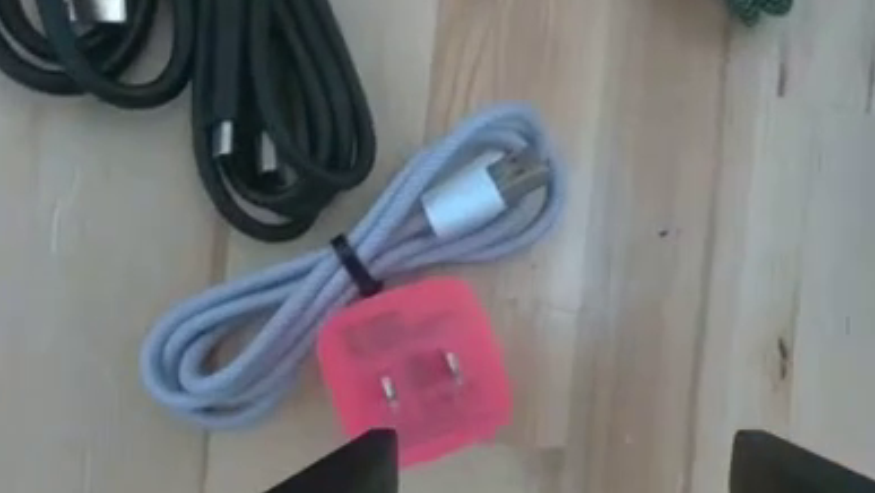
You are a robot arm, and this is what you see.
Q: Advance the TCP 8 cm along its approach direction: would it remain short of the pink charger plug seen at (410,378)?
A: no
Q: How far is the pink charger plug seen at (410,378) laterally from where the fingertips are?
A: left 27 mm
